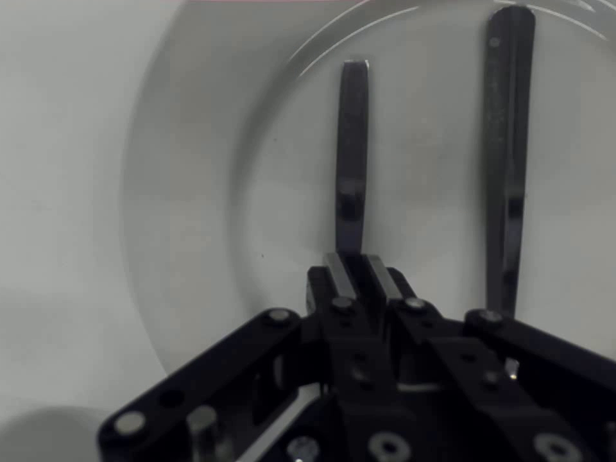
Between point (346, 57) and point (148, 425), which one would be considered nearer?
point (148, 425)

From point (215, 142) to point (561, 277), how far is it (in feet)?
0.482

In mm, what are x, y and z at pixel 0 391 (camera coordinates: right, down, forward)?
(-153, 80, 205)

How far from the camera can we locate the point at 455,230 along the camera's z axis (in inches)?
7.21

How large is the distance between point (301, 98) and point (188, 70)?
4.5cm

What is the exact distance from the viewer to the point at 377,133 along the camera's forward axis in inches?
7.00

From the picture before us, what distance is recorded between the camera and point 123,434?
7.7 centimetres

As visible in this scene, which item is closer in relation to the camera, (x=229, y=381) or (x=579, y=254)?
(x=229, y=381)

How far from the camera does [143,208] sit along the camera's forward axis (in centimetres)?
16.9

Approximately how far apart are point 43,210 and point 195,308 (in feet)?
0.280

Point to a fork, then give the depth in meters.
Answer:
(510,128), 0.174 meters

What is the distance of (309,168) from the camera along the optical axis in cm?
18.0

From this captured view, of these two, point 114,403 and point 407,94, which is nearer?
point 407,94

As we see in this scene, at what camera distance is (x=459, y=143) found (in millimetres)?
178

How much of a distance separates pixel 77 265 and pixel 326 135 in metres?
0.127

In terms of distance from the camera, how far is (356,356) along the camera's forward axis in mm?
97

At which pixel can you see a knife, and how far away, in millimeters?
(353, 128), 175 millimeters

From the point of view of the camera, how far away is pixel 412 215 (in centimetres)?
18.3

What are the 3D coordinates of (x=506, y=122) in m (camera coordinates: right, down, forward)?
(0.075, -0.041, 0.175)
